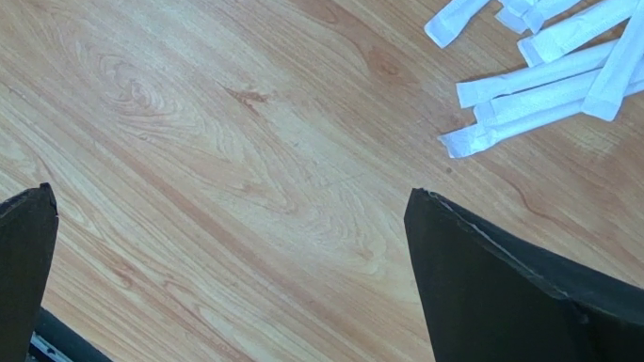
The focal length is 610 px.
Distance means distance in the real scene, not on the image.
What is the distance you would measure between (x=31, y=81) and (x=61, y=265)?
0.400 feet

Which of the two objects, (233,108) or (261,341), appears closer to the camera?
(233,108)

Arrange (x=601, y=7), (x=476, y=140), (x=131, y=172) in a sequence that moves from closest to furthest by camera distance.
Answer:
(x=601, y=7), (x=476, y=140), (x=131, y=172)

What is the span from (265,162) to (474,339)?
0.791ft

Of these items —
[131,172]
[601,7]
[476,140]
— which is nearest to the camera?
[601,7]

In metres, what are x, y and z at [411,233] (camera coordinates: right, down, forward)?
(0.021, 0.012, 0.153)

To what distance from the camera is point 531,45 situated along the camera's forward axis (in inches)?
12.20

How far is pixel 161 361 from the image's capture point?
396 millimetres

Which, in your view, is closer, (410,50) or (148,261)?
(410,50)

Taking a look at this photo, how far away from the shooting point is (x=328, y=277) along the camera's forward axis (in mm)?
366

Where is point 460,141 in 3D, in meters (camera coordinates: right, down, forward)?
(0.071, -0.021, 0.330)

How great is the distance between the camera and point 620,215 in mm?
338

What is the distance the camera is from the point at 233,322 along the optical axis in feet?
1.250

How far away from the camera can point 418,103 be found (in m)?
0.328

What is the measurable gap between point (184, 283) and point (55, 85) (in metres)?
0.145

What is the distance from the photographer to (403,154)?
1.107ft

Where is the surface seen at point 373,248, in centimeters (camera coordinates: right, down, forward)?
(2.7, 3.8, 35.7)

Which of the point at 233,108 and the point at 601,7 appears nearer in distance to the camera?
the point at 601,7

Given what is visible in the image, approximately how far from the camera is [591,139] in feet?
1.072

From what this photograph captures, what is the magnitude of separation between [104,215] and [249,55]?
0.453ft

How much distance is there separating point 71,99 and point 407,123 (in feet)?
0.639

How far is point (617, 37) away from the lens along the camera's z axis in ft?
1.005

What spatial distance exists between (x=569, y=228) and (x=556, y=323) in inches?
10.77
